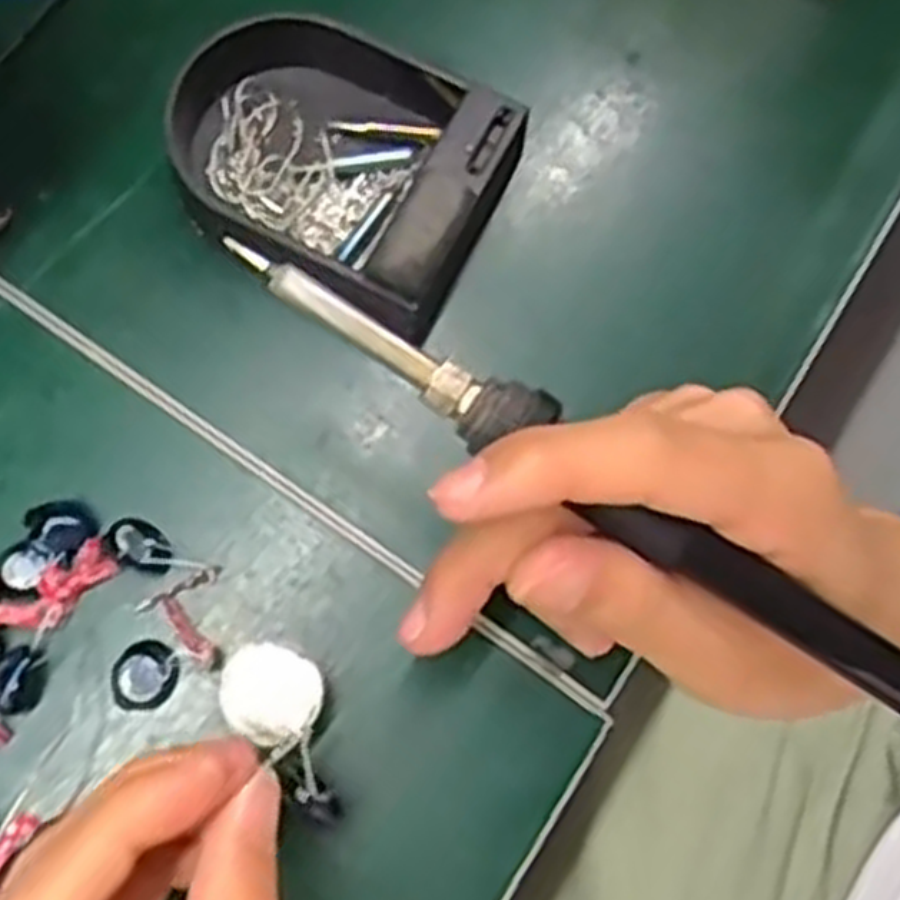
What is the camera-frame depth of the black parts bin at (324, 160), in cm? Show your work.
Edges: (182, 71), (483, 232)
Real size across the line of sight: about 10.5 cm
Size in the image = sqrt((483 - 182)^2 + (232 - 71)^2) = 341 px
Focal length: about 1150 px
Depth = focal length * real size / size in the image = 1150 * 10.5 / 341 = 35.4 cm
